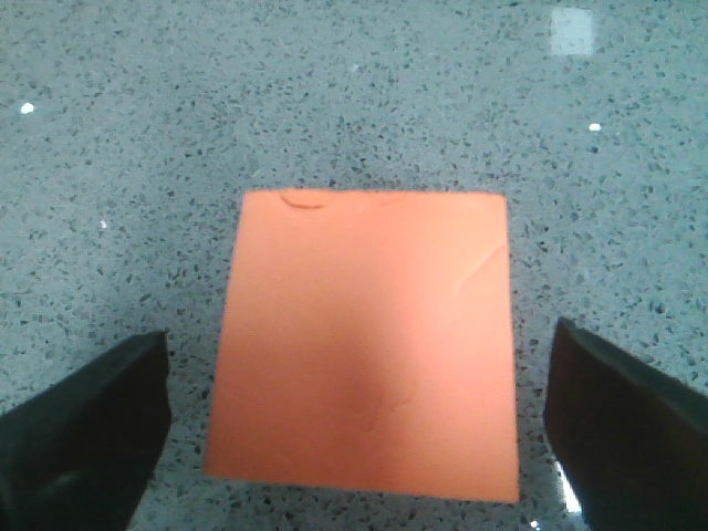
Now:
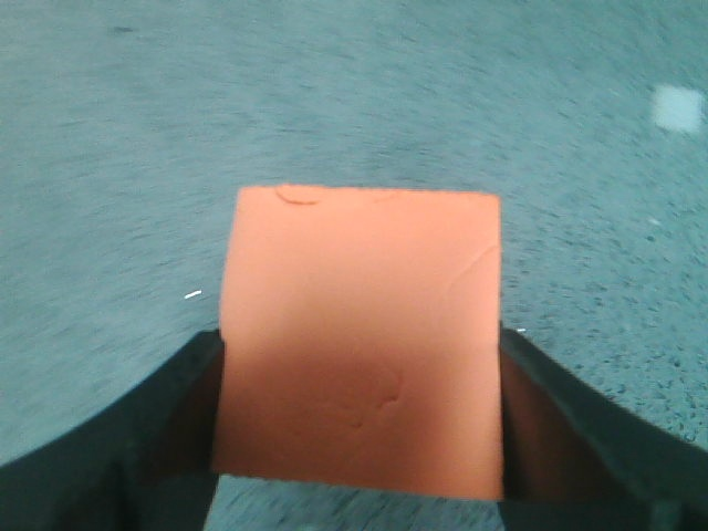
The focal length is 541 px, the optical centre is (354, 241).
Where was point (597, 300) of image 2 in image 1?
[540, 245]
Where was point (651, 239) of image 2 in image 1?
[592, 150]
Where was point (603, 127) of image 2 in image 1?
[504, 17]
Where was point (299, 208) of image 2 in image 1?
moved
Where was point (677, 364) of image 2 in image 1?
[660, 310]
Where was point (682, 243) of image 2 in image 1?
[632, 148]
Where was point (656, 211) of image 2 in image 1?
[592, 113]
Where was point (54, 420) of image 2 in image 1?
out of view
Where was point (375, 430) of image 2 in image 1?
moved
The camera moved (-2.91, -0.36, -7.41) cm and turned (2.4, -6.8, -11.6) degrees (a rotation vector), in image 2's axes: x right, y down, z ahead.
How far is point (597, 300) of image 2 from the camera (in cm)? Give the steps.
In image 1: (540, 245)
Lens distortion: small
Corrected for the turn = (540, 245) rotated by (-2.4, 6.8, 11.6) degrees = (608, 314)
Disparity in y = 314 − 300 = 14 px
Pixels from centre = 314 − 241 = 73 px
Depth = (focal length × move down − pixels from centre × move ahead) ÷ disparity = (541 × (-0.36) − 73 × (-7.41)) ÷ 14 = (-194.76 − (-540.93)) ÷ 14 = 346.17 ÷ 14 = 24.7 cm
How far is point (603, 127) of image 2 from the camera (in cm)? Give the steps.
In image 1: (504, 17)
Lens distortion: small
Corrected for the turn = (504, 17) rotated by (-2.4, 6.8, 11.6) degrees = (614, 76)
Disparity in y = 76 − 127 = -51 px
Pixels from centre = 76 − 241 = -165 px
Depth = (focal length × move down − pixels from centre × move ahead) ÷ disparity = (541 × (-0.36) − (-165) × (-7.41)) ÷ (-51) = (-194.76 − 1222.65) ÷ (-51) = -1417.41 ÷ (-51) = 27.8 cm
